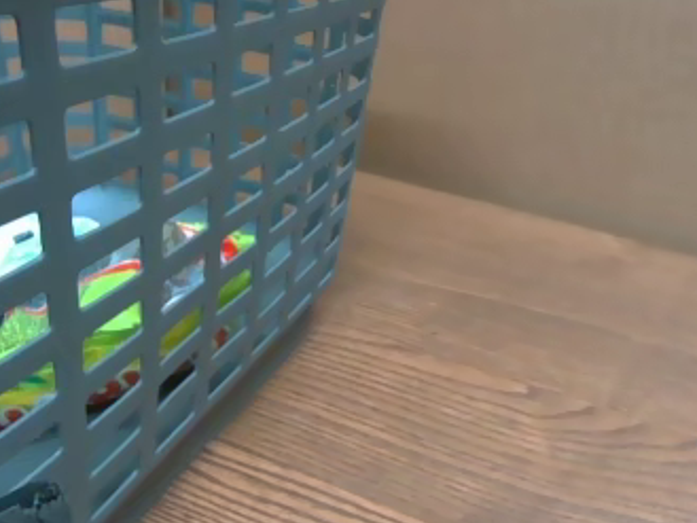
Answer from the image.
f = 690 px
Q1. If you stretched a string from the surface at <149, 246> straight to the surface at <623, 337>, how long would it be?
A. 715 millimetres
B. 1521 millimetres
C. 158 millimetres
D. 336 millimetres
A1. D. 336 millimetres

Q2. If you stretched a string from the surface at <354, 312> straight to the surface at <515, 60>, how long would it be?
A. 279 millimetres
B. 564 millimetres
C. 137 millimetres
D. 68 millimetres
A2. A. 279 millimetres

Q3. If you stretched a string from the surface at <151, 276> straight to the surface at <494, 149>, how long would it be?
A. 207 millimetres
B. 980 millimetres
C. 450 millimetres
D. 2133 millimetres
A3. C. 450 millimetres

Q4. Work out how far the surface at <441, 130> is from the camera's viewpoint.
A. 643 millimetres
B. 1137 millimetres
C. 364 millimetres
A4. A. 643 millimetres

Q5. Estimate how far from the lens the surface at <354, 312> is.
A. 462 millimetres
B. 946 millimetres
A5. A. 462 millimetres

